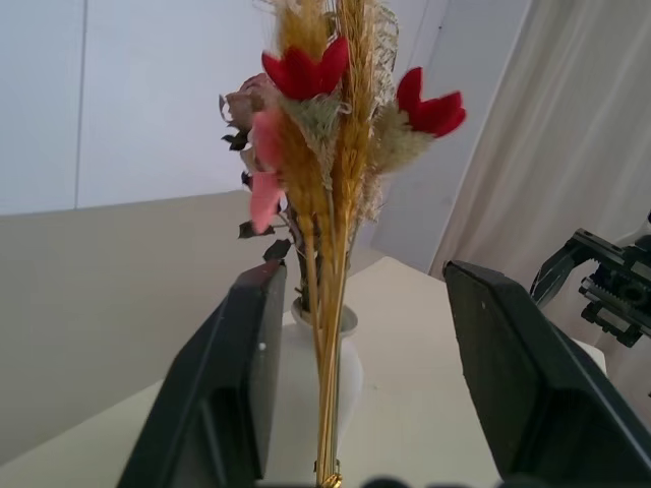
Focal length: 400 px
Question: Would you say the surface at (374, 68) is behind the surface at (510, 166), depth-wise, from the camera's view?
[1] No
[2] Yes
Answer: 1

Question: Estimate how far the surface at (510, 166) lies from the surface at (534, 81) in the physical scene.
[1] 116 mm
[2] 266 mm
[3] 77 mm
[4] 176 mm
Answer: 2

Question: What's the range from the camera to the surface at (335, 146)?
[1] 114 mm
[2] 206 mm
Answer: 1

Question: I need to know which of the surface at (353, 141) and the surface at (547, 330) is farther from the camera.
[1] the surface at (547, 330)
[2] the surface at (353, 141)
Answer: 2

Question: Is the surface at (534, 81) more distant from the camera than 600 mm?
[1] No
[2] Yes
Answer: 2

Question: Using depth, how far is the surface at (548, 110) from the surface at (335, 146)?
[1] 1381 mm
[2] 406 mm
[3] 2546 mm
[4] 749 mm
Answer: 1

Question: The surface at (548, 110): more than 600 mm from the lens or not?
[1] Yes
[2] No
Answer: 1

